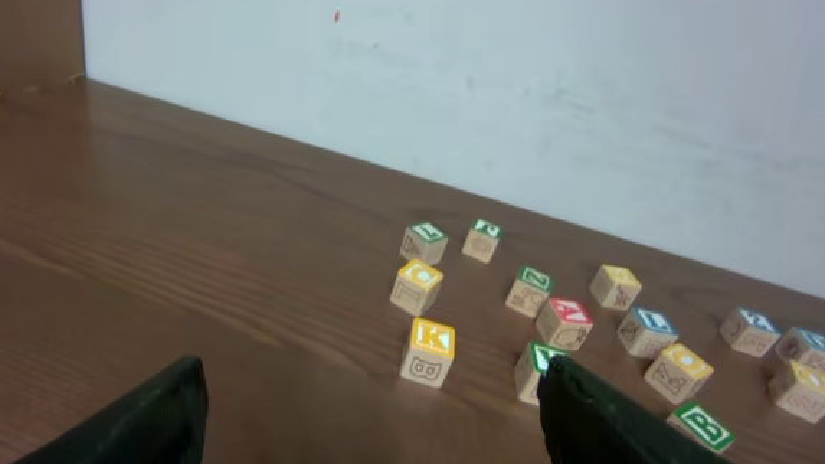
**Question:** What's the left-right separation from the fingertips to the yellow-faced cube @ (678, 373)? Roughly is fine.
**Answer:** 23 cm right

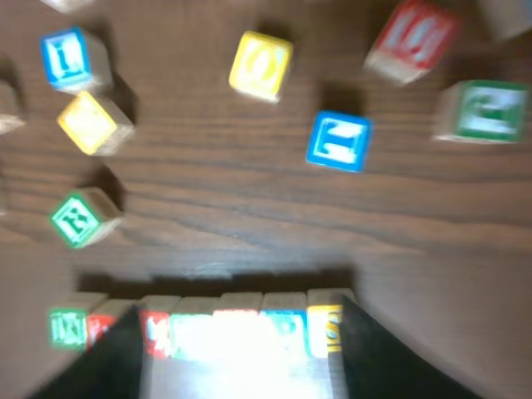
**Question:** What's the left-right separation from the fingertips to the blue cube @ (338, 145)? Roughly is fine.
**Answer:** 6 cm right

